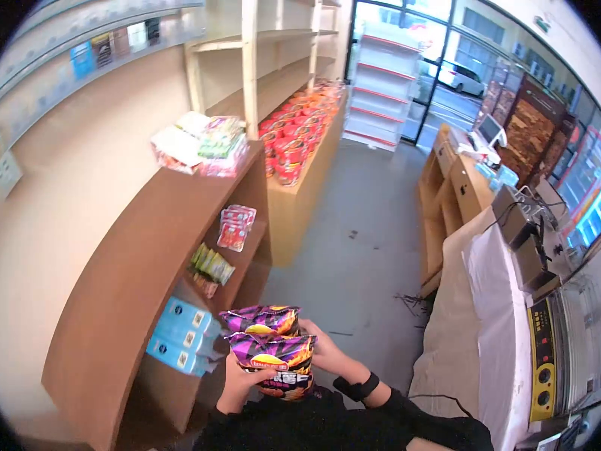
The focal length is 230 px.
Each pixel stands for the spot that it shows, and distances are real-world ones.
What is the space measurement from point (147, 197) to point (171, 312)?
1.466 feet

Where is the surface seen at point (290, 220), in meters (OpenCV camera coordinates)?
(-0.055, -0.029, 1.244)

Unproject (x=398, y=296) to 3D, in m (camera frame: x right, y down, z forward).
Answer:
(0.687, 0.490, 1.466)

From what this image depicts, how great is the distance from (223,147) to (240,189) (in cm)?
42.6

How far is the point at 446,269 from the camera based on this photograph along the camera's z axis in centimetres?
111.1

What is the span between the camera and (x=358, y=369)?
0.347 meters

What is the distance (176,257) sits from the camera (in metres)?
0.514

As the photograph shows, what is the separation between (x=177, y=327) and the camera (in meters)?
0.711

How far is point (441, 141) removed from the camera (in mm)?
1554

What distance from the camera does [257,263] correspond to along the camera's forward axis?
135.4 centimetres

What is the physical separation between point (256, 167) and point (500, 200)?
3.678 feet

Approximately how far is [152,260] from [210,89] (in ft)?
2.930

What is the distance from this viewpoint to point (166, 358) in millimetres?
629

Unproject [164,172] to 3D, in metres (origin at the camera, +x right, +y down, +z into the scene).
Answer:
(-0.495, -0.198, 0.725)

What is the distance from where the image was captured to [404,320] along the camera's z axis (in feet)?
4.541

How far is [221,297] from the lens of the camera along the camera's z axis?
946 millimetres

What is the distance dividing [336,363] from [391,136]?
2816mm
